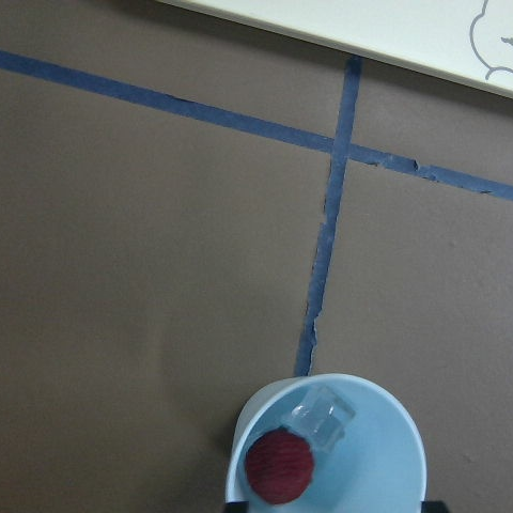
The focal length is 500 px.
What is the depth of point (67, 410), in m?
0.244
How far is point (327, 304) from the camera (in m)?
0.281
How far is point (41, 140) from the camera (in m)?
0.258
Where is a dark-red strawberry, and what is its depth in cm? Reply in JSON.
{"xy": [280, 469], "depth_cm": 22.4}
